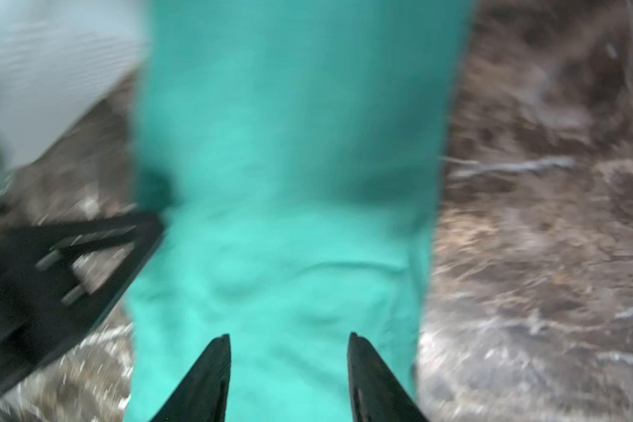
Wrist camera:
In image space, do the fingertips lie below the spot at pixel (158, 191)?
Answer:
yes
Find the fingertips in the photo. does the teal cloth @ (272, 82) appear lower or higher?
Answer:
higher
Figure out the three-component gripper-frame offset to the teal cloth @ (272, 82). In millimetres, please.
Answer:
left 9 mm / up 79 mm / forward 95 mm
